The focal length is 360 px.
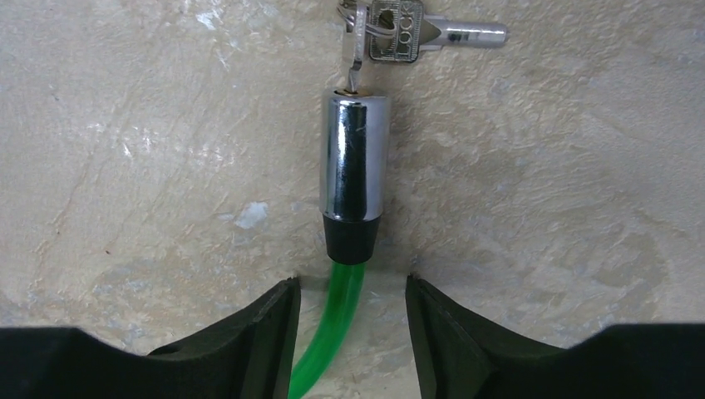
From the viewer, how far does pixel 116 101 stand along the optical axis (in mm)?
126

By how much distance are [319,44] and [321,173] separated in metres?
0.041

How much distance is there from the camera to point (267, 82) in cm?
12.0

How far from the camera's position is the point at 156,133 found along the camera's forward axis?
0.131m

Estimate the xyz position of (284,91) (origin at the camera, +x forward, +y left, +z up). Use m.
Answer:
(0.121, 0.025, 0.038)

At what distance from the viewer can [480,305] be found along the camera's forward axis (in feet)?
0.511

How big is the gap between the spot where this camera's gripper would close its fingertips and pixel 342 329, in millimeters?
22

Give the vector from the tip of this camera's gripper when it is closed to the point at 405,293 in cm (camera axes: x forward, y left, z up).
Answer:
(0.9, -2.2, -0.3)

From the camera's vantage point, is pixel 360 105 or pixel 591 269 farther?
pixel 591 269

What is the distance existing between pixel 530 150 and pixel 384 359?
0.382 feet

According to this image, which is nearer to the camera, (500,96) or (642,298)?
(500,96)

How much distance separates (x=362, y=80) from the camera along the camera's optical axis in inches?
4.63

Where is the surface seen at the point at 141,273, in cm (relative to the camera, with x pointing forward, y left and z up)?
(16.1, 9.7, -3.1)

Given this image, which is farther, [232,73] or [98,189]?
[98,189]

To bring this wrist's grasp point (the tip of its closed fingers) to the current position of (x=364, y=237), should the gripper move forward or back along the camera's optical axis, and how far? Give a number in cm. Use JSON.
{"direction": "back", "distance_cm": 2.4}

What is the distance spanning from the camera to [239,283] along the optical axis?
0.159m

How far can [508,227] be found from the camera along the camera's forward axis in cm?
13.8

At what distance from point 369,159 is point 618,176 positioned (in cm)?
9.0

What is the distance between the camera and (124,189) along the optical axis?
142 millimetres

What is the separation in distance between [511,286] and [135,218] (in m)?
0.159

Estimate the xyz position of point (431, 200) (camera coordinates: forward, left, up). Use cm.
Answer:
(13.5, -2.7, 0.1)

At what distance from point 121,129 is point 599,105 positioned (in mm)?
166

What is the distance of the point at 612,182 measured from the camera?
0.418 feet

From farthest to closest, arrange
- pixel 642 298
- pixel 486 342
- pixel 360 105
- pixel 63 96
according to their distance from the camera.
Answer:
pixel 642 298, pixel 63 96, pixel 360 105, pixel 486 342

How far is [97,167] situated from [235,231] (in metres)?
0.058

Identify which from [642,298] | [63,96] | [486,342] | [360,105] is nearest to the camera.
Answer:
[486,342]

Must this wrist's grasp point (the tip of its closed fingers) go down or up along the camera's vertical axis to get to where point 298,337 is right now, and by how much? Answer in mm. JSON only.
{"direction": "down", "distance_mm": 27}
